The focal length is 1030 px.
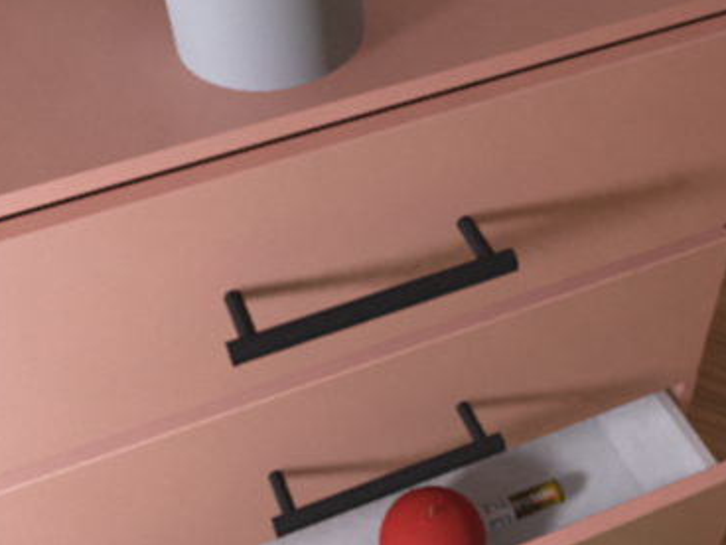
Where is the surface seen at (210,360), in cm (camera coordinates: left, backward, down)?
(6.8, -46.7, 3.9)

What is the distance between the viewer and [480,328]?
527 millimetres

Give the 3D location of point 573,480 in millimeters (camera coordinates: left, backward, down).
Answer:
(-158, -769, 156)

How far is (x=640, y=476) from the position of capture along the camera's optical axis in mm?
759

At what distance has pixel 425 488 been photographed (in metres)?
0.705

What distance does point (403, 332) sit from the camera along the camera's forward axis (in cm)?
50.6

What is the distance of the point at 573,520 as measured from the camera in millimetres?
747

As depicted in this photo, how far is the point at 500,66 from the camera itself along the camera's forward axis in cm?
42.4

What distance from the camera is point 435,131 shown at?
1.377 ft

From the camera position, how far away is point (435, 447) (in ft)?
1.940

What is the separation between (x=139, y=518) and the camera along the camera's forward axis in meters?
0.532

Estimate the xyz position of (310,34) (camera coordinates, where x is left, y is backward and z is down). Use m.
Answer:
(0.020, -0.400, -0.092)
